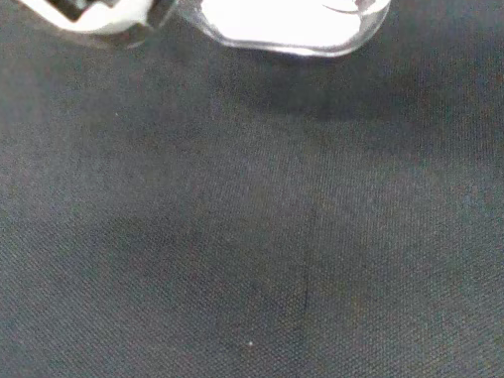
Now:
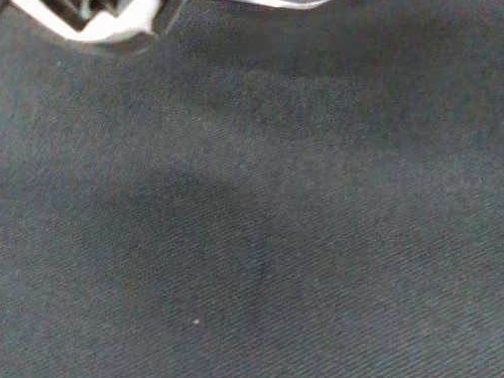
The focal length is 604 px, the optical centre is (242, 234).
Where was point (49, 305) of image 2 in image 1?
[122, 331]
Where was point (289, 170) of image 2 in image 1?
[326, 205]
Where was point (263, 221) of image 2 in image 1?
[305, 252]
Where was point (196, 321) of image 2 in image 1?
[251, 343]
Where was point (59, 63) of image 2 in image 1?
[117, 115]
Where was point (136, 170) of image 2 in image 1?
[190, 209]
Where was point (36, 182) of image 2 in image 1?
[104, 223]
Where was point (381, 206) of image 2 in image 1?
[410, 236]
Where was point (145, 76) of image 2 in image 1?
[193, 125]
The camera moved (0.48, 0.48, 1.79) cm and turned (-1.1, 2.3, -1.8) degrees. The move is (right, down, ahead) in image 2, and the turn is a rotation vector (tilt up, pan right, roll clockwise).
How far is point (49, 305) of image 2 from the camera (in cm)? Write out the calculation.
In image 1: (122, 331)
Lens distortion: small
Corrected for the turn = (122, 331) rotated by (1.1, -2.3, 1.8) degrees = (94, 316)
Shift in x = 94 - 49 = 45 px
Pixels from centre = 94 - 242 = -148 px
Depth = (focal length · move right - pixels from centre · move ahead) / shift = (604 · 0.48 - (-148) · 1.79) / 45 = (289.92 - (-264.92)) / 45 = 554.84 / 45 = 12.3 cm
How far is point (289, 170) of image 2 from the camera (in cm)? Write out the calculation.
In image 1: (326, 205)
Lens distortion: small
Corrected for the turn = (326, 205) rotated by (1.1, -2.3, 1.8) degrees = (303, 196)
Shift in y = 196 - 170 = 26 px
Pixels from centre = 196 - 234 = -38 px
Depth = (focal length · move down - pixels from centre · move ahead) / shift = (604 · 0.48 - (-38) · 1.79) / 26 = (289.92 - (-68.02)) / 26 = 357.94 / 26 = 13.8 cm
